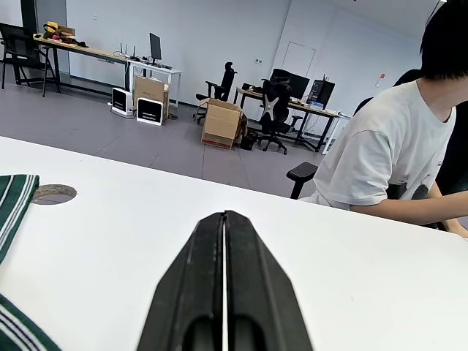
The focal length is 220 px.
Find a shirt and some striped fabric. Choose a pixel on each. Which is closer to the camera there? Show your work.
Shirt: pixel (387, 155), depth ≈ 59.4 cm
Striped fabric: pixel (20, 334), depth ≈ 15.5 cm
Comparison: 15.5 < 59.4
Closer to the camera: striped fabric
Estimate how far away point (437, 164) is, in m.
0.712
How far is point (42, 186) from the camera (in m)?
0.300
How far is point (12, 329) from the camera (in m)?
0.156
